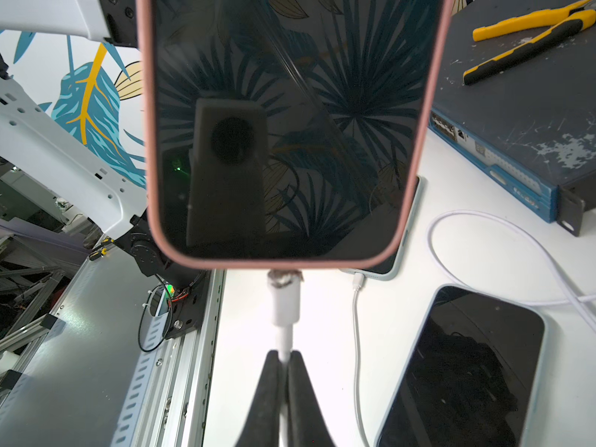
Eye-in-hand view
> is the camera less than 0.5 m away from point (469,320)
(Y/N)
Y
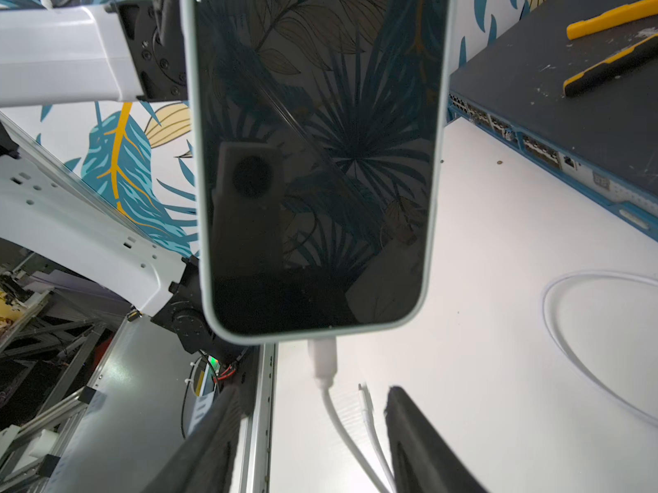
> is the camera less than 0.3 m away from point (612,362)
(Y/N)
Y
